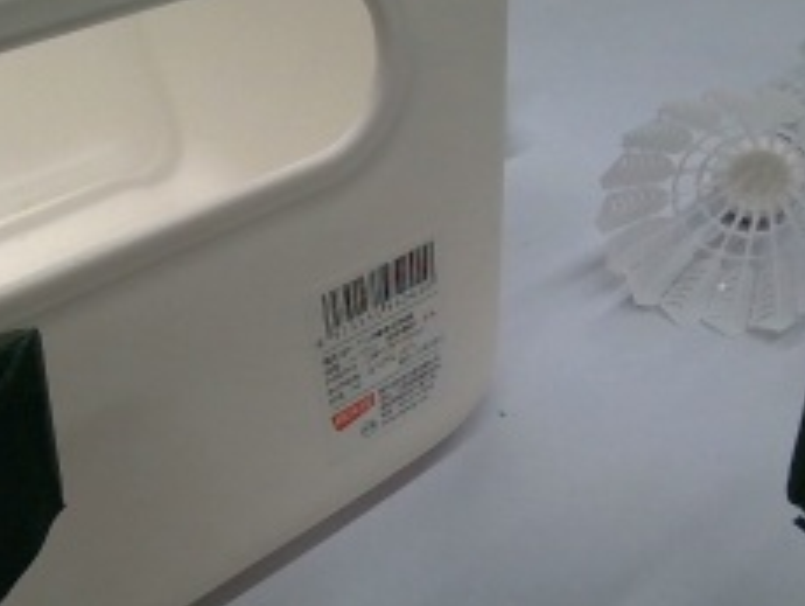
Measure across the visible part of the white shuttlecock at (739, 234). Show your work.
Physical span ≈ 6.0 cm
Opposite edges: (730, 95), (746, 325)
Apparent span = √((746 - 730)² + (325 - 95)²) = 231 px
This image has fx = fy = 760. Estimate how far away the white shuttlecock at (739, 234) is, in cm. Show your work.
Depth = focal length × physical span / apparent span = 760 × 6.0 / 231 = 19.7 cm
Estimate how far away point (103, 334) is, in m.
0.105
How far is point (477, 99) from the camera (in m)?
0.133
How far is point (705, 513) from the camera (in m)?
0.160
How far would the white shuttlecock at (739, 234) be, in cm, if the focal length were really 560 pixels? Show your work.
Depth = focal length × physical span / apparent span = 560 × 6.0 / 231 = 14.5 cm
